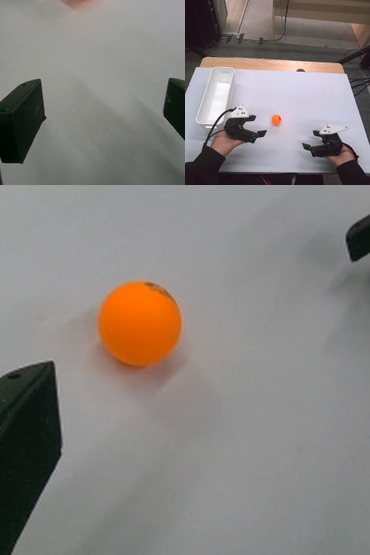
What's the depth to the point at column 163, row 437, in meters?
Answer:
Roughly 0.183 meters.
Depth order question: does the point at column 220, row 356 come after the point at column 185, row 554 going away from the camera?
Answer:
Yep
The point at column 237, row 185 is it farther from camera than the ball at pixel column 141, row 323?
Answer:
Yep
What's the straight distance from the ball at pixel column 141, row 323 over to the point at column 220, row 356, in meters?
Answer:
Roughly 0.059 meters.
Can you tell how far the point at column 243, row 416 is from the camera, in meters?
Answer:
The depth is 0.201 meters.
